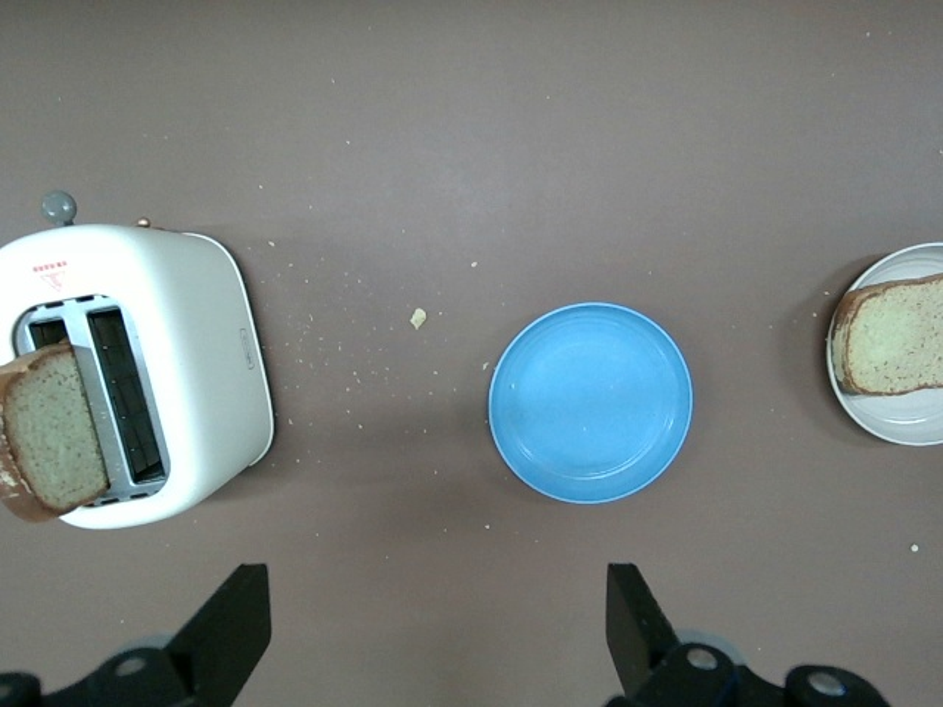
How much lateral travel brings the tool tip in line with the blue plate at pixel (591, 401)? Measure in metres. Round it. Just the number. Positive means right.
0.12
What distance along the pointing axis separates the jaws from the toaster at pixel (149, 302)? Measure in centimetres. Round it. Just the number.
24
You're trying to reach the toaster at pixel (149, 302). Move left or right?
left
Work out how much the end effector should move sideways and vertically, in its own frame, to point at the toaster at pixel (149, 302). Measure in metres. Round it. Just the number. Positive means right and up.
(-0.22, 0.08)
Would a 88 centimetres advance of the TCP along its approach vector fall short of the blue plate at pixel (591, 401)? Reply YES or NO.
NO.
